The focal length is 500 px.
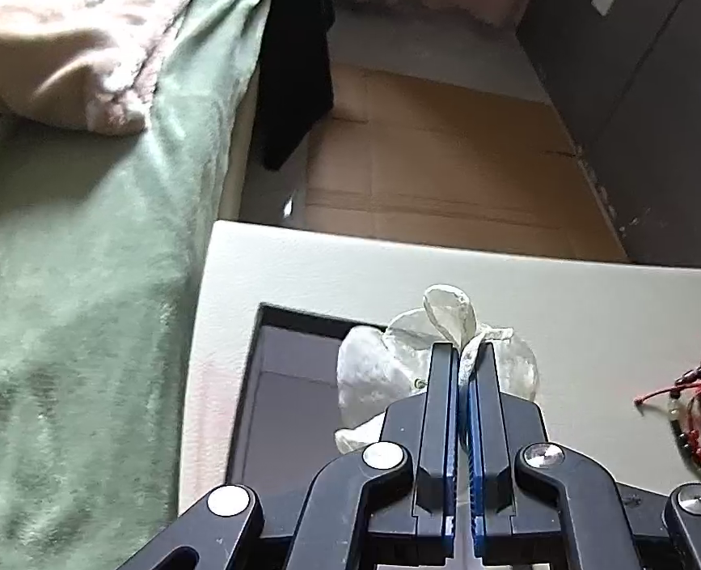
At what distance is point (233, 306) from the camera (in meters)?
0.248

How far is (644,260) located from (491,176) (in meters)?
0.382

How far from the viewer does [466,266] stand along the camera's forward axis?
11.51 inches

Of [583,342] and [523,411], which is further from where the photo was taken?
[583,342]

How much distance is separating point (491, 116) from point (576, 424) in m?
1.093

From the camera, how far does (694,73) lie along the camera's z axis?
0.741 m

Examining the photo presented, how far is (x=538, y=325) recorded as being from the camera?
0.276m

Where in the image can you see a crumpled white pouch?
[374,378]

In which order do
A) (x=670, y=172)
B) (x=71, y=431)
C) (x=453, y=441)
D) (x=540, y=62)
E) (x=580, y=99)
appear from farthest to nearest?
(x=540, y=62) > (x=580, y=99) > (x=670, y=172) > (x=71, y=431) > (x=453, y=441)

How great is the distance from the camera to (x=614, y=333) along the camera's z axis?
281 mm

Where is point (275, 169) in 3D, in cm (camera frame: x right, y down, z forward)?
(-14.9, -21.7, 93.9)

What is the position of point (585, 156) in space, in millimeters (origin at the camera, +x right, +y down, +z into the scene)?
(590, -321, 1129)

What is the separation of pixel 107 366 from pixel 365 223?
0.713 metres

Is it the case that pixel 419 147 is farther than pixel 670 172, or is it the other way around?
pixel 419 147

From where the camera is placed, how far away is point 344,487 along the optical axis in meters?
0.076

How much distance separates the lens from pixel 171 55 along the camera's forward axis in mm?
360

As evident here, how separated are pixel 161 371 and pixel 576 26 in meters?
1.385

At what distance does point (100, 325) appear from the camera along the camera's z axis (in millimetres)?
227
